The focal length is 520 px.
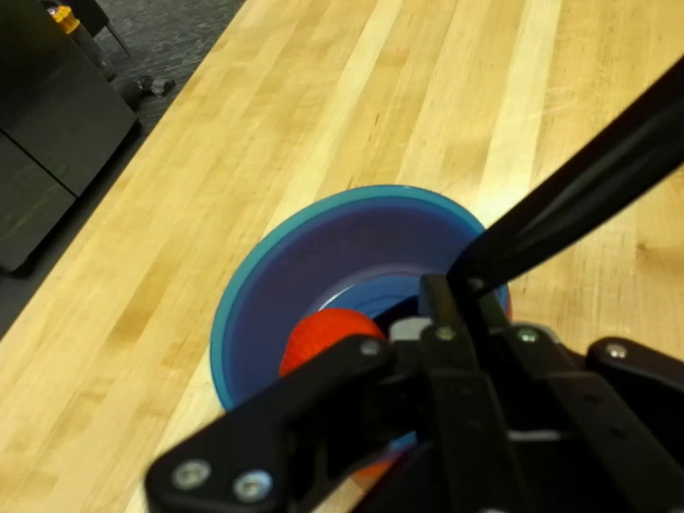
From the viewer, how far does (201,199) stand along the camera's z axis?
0.387 metres

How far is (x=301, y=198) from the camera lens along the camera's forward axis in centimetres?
34.7

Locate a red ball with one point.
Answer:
(328, 339)

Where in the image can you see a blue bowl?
(364,229)

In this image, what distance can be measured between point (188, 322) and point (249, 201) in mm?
96

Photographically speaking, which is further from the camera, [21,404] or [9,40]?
[9,40]

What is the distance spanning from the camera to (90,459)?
28.2 centimetres

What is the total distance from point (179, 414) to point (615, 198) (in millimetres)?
245

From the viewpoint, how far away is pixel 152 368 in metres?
0.305

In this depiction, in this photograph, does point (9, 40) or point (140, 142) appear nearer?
point (9, 40)

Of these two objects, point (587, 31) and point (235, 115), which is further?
point (235, 115)

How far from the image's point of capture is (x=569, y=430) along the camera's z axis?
3.50 inches

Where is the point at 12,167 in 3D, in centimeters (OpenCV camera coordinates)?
(-133.9, -36.4, 219.0)

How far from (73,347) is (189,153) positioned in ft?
0.575

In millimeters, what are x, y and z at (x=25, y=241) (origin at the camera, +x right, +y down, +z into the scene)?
(-1331, -62, 2262)

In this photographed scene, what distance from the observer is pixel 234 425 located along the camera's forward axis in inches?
3.69

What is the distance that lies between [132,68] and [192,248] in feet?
10.764

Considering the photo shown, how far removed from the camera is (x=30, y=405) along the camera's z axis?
321mm

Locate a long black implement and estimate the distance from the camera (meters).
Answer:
(619, 154), 0.095 meters

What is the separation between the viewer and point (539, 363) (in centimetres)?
11.2
